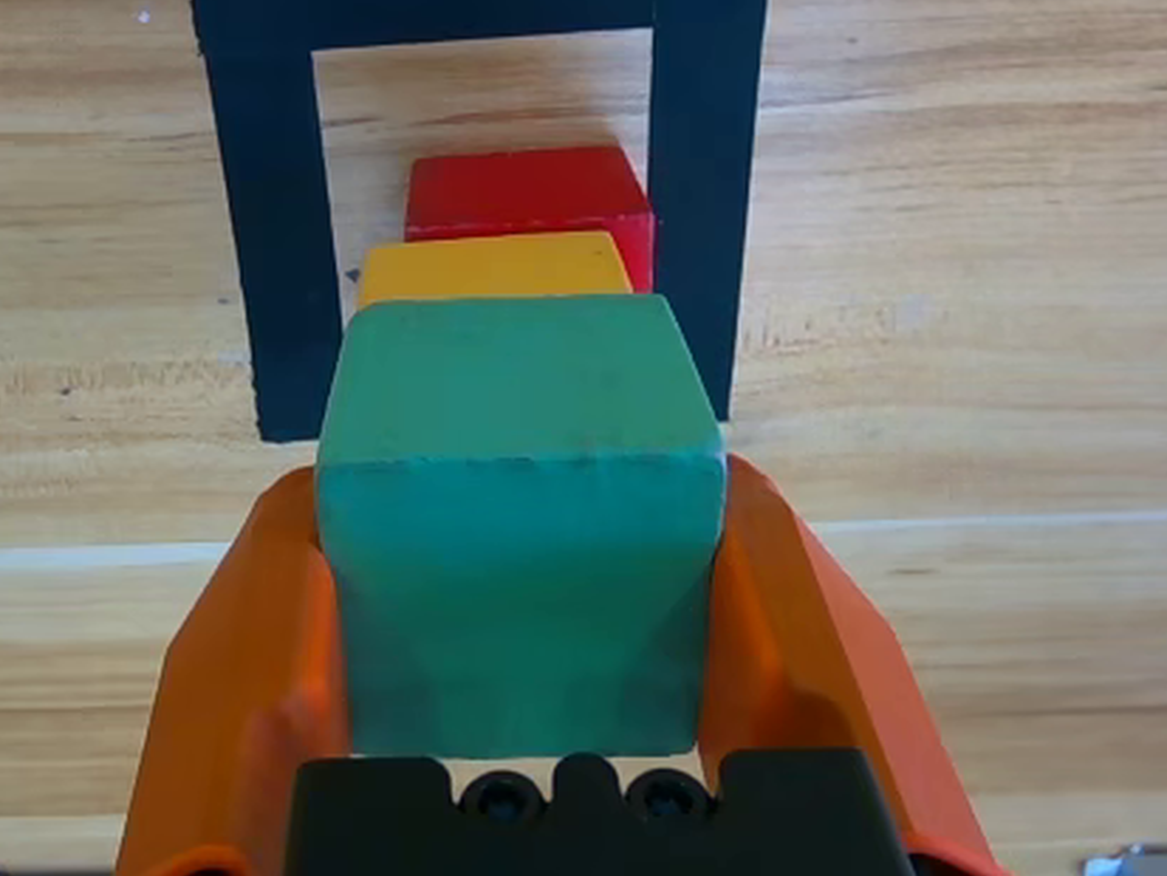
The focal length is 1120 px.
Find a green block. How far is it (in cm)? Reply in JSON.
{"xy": [521, 459], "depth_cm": 11.0}
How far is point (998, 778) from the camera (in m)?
0.294
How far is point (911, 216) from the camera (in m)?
0.217
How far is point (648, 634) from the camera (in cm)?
11.9
